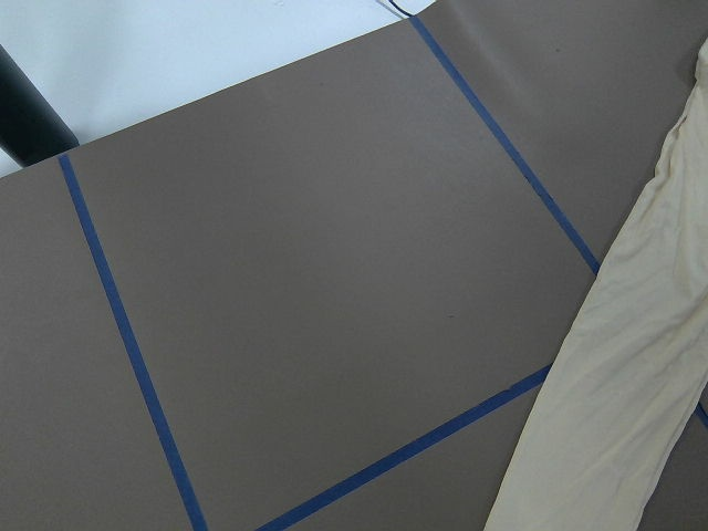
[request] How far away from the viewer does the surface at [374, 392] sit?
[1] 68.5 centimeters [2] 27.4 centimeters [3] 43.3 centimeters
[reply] [3]
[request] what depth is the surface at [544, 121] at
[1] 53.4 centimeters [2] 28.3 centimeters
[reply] [1]
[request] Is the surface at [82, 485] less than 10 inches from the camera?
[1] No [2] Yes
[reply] [1]
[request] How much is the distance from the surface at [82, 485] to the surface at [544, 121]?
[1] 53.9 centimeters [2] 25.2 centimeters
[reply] [1]
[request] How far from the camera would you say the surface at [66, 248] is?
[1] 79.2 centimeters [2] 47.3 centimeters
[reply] [2]
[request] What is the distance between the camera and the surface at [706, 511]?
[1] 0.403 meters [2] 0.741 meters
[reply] [1]
